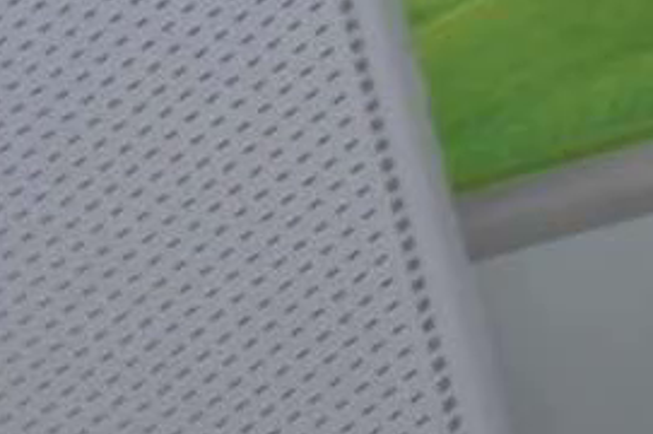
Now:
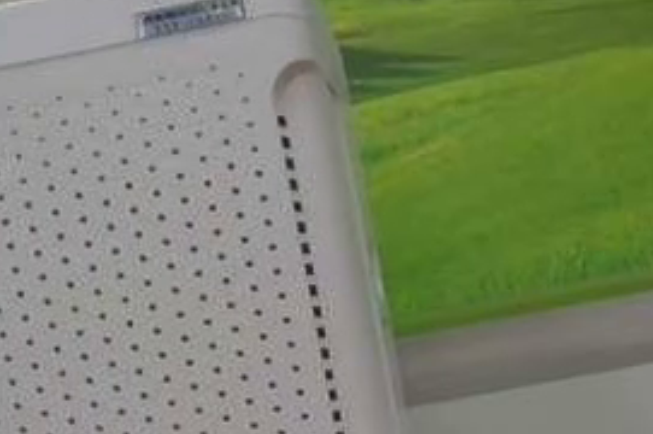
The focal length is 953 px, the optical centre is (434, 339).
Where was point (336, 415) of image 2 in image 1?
[381, 144]
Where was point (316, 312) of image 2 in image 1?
[355, 45]
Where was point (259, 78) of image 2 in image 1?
out of view
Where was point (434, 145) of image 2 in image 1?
[473, 3]
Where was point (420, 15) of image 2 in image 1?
out of view
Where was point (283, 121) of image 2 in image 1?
out of view
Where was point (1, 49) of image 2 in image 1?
out of view
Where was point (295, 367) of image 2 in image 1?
[338, 99]
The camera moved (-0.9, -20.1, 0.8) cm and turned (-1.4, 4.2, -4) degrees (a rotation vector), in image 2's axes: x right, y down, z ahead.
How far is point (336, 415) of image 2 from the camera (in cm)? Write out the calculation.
Same point in image 1: (381, 144)
Lens distortion: small
With the camera's turn undone = (381, 144) rotated by (1.4, -4.2, 4) degrees = (325, 113)
Parallax in y = 113 - 415 = -302 px
Pixels from centre = 113 - 339 = -226 px
Depth = (focal length × move down - pixels from centre × move ahead) / parallax = (953 × (-20.1) - (-226) × 0.8) / (-302) = (-19155.3 - (-180.8)) / (-302) = -18974.5 / (-302) = 62.8 cm
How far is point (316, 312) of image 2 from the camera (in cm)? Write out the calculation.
Same point in image 1: (355, 45)
Lens distortion: small
With the camera's turn undone = (355, 45) rotated by (1.4, -4.2, 4) degrees = (305, 9)
Parallax in y = 9 - 312 = -303 px
Pixels from centre = 9 - 339 = -330 px
Depth = (focal length × move down - pixels from centre × move ahead) / parallax = (953 × (-20.1) - (-330) × 0.8) / (-303) = (-19155.3 - (-264)) / (-303) = -18891.3 / (-303) = 62.3 cm
